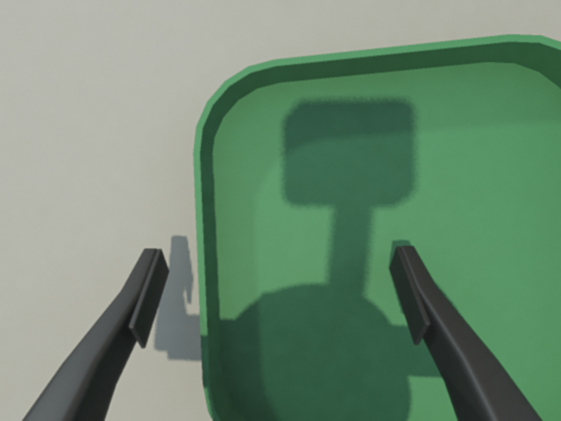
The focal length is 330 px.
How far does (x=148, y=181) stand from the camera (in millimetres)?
142

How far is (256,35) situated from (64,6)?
0.299ft

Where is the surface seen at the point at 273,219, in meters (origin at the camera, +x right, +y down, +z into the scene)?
(-0.003, 0.004, 0.133)

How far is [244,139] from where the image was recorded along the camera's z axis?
0.444 feet

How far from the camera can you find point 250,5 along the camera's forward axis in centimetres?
14.1

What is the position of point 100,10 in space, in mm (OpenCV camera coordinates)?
(-81, -90, 148)

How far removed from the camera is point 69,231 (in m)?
0.145

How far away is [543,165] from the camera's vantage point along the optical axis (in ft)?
0.402

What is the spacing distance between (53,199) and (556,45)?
0.669 ft

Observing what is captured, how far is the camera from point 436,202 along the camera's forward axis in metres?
0.126

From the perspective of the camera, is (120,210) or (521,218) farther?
(120,210)

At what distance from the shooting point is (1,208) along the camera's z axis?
0.149m

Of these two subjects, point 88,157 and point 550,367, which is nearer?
point 550,367

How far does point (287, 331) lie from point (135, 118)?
11.1 centimetres

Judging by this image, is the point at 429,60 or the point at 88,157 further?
the point at 88,157

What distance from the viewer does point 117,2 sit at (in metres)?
0.147

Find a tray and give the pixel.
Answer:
(361, 190)

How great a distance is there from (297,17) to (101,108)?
9.4 cm
